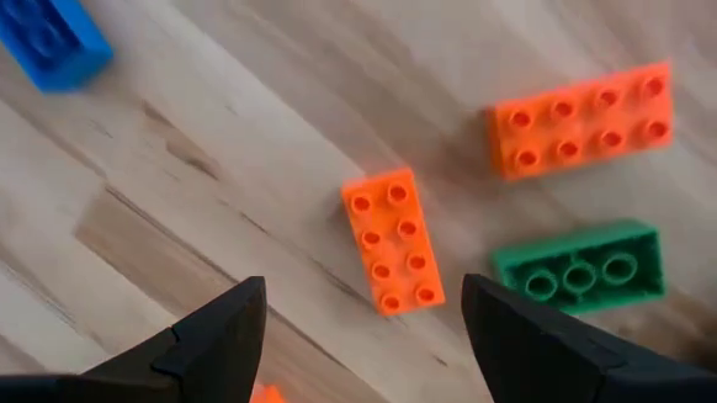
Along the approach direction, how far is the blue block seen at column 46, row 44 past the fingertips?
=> Around 3.8in forward.
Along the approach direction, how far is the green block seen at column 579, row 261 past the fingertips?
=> Around 2.2in forward.
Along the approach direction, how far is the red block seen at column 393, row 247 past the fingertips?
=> Around 2.6in forward.
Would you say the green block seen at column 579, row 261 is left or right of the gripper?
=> Right, I think.
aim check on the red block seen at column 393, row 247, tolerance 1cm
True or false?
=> False.
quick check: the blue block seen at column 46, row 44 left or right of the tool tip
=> It's left for the blue block seen at column 46, row 44.
